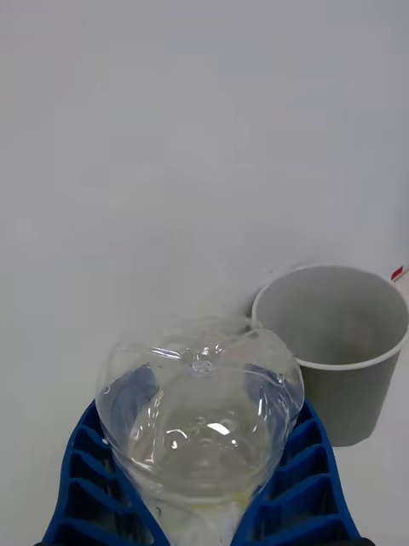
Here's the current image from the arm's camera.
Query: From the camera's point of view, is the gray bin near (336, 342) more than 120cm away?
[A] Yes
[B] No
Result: [B] No
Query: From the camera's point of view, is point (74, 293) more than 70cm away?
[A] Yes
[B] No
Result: [B] No
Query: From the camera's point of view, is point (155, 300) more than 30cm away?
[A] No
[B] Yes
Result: [B] Yes
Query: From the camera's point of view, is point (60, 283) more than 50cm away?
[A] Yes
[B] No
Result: [B] No
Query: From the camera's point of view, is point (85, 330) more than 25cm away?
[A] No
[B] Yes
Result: [B] Yes
